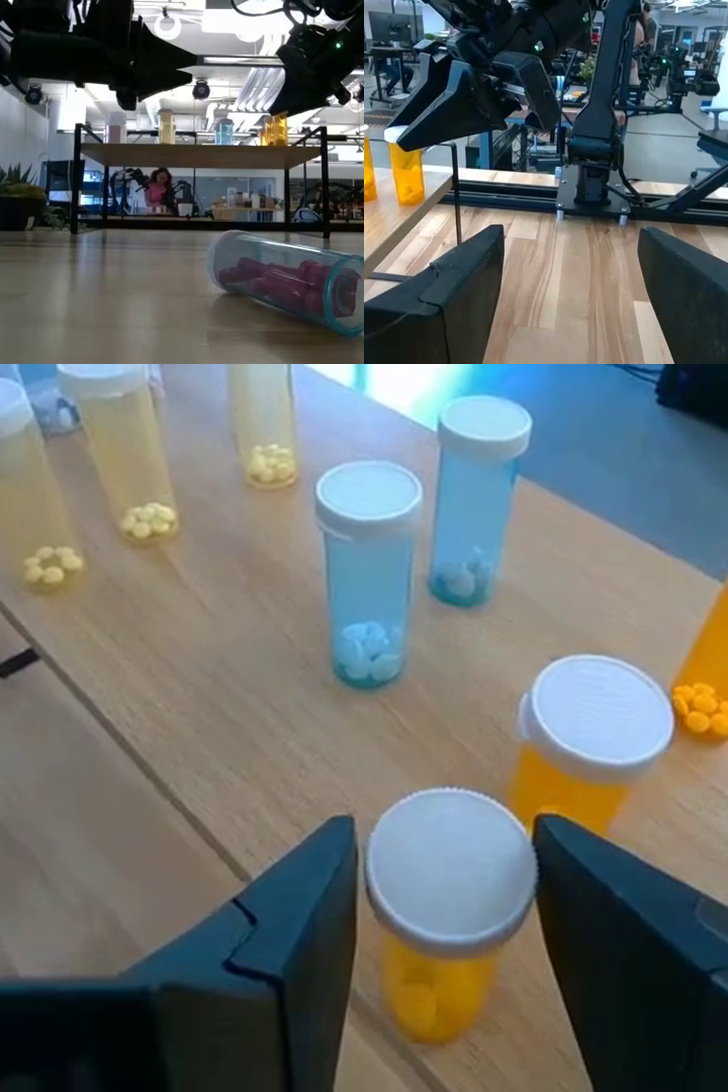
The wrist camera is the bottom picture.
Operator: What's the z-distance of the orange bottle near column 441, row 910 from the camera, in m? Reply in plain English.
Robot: In this image, the depth of the orange bottle near column 441, row 910 is roughly 0.093 m.
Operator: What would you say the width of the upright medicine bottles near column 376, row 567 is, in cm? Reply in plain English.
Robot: The upright medicine bottles near column 376, row 567 has a width of 2.2 cm.
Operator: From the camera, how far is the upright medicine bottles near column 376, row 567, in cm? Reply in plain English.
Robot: In camera coordinates, the upright medicine bottles near column 376, row 567 has a depth of 16.6 cm.
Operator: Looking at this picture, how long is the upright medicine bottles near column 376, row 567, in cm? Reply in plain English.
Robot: The longest visible dimension of the upright medicine bottles near column 376, row 567 is 6.6 cm.
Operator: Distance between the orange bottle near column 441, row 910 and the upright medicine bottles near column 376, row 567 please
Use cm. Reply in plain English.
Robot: The orange bottle near column 441, row 910 and the upright medicine bottles near column 376, row 567 sit about 9.9 cm from each other.
